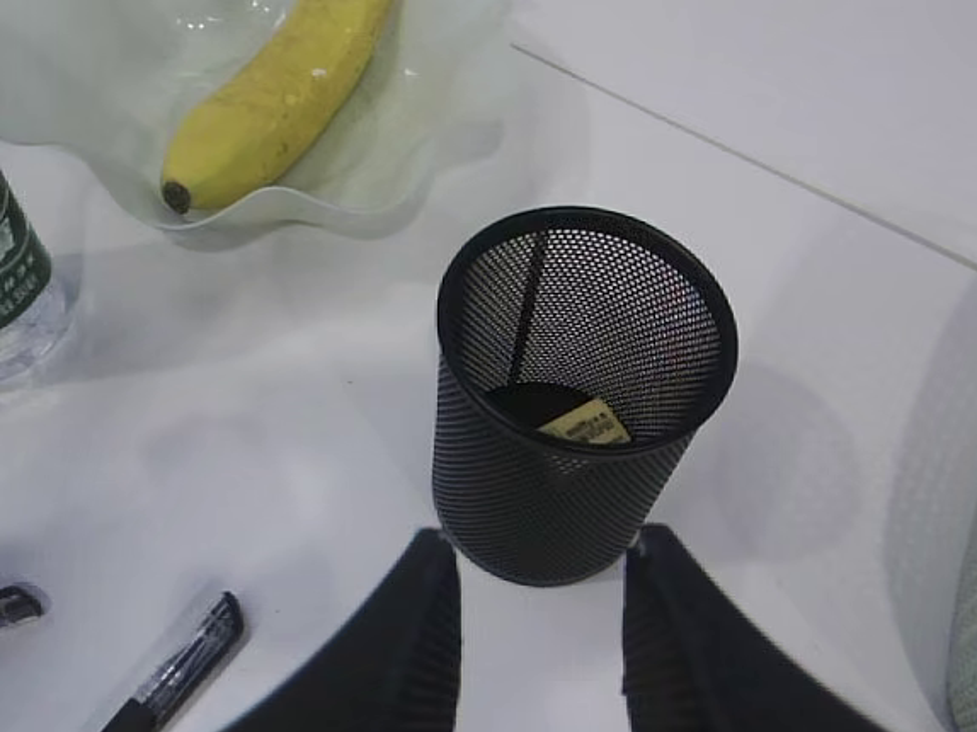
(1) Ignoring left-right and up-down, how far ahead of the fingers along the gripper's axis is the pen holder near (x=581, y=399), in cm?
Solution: 18.9 centimeters
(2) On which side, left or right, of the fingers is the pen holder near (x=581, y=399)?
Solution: right
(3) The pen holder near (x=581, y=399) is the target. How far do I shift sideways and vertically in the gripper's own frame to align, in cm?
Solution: right: 1.9 centimeters, down: 6.8 centimeters
